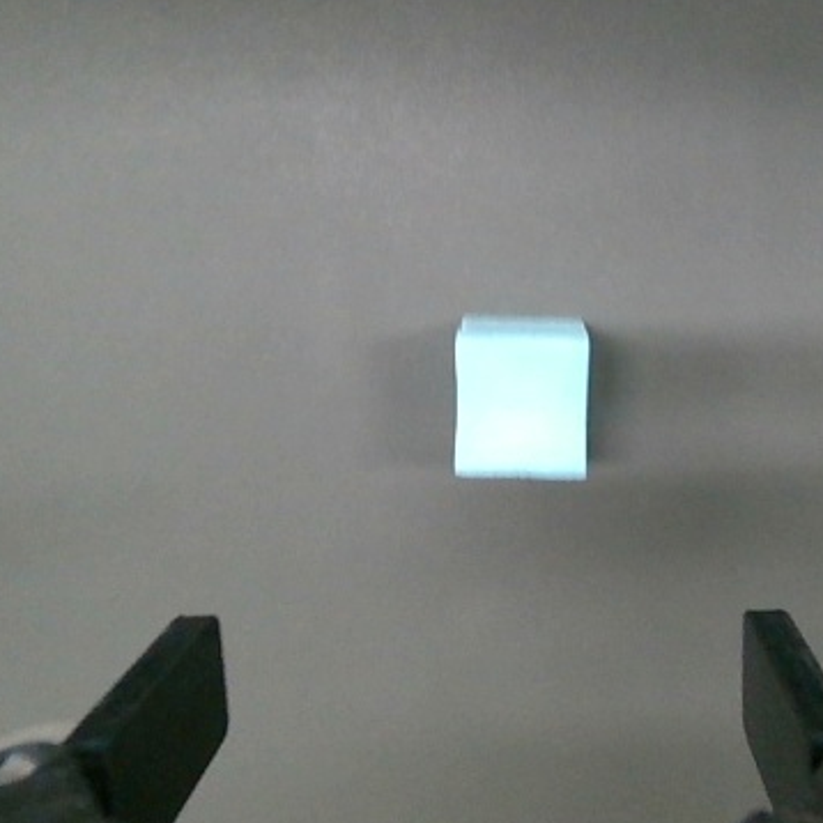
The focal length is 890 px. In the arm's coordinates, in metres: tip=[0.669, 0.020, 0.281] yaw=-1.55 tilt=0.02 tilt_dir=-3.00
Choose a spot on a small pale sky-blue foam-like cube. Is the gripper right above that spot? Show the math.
Small pale sky-blue foam-like cube: pixel (518, 364)
Where the gripper would land: (518, 421)
Offset right in the image ≈ 0.001 m
Offset up in the image ≈ 0.025 m
Image right, in the arm's axes = (cos(yaw), sin(yaw)) = (cos(-1.55), sin(-1.55)) = (0.021, -1.000)
Image up, in the arm's axes = (-sin(yaw), cos(yaw)) = (1.000, 0.021)
Move = offset right × image right + offset up × image up = 0.001 × (0.021, -1.000) + 0.025 × (1.000, 0.021) = (0.025, 0.000) m
New position = tip + move = (0.669, 0.020) + (0.025, 0.000) = (0.694, 0.020) m
Length of the move = √(0.025² + 0.000²) = 0.025 m
Lined up (within 0.02 m)? 0.025 ≥ 0.02, so no
